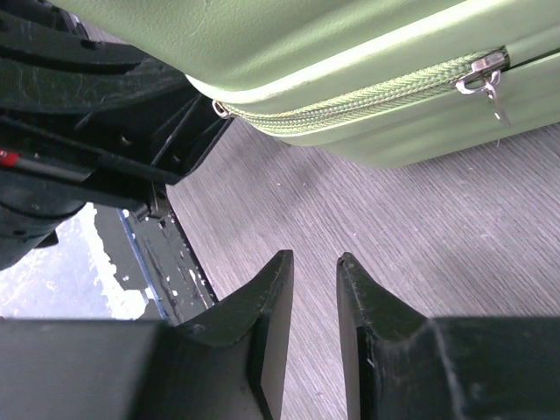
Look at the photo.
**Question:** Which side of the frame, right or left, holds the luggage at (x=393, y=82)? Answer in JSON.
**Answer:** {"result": "right"}

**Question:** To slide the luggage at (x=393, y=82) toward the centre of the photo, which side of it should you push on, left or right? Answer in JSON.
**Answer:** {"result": "right"}

